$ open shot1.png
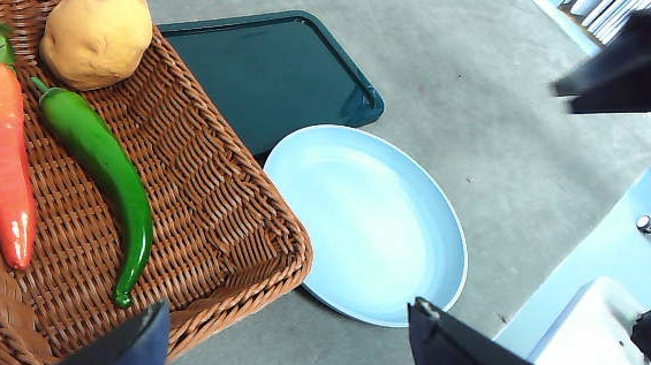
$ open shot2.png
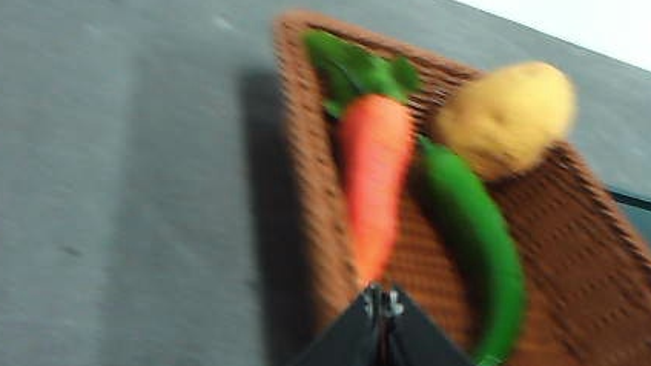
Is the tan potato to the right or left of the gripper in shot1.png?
left
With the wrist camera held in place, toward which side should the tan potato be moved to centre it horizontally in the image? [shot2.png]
left
